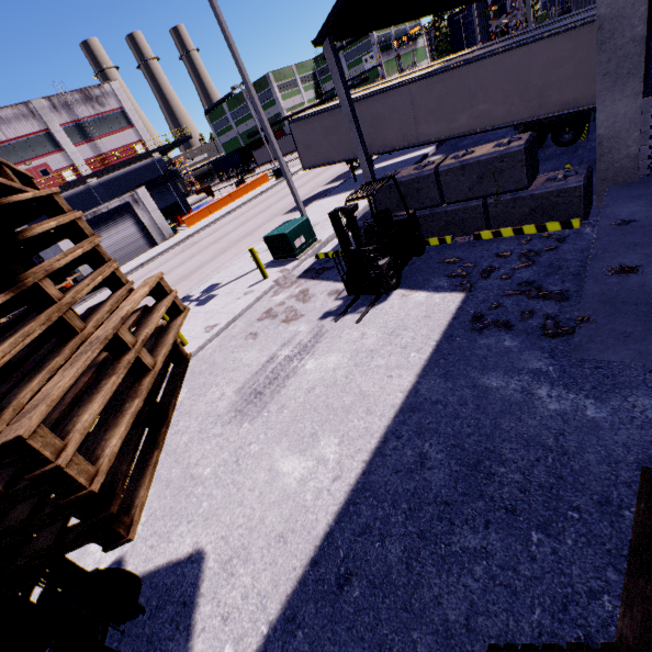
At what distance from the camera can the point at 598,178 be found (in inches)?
308

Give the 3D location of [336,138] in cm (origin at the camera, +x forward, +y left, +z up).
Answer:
(1979, -57, 1039)

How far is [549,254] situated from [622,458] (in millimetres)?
4787

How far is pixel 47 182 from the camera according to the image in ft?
110

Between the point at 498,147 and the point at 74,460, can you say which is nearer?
the point at 74,460

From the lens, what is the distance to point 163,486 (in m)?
5.91

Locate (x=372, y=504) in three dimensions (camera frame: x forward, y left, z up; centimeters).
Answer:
(423, -57, -217)

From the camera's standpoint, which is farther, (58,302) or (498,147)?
(498,147)

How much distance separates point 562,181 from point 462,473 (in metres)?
6.93

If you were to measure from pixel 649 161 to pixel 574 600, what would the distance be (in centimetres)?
848

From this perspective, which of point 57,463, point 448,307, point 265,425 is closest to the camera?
point 57,463

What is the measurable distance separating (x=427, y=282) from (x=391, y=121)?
13166mm

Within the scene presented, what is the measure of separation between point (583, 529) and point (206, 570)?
422 cm

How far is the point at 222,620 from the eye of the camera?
3779mm

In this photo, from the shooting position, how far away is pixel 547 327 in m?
5.54

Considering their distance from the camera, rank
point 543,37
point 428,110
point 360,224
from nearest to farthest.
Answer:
point 360,224
point 543,37
point 428,110

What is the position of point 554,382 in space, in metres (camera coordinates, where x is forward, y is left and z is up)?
(4.66, -3.03, -0.75)

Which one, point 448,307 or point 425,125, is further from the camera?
point 425,125

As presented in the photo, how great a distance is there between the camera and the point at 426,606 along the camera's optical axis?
3.21 m

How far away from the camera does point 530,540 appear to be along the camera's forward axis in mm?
3323

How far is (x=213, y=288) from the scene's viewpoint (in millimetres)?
14193

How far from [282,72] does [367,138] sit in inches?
2885

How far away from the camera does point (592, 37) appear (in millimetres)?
12346
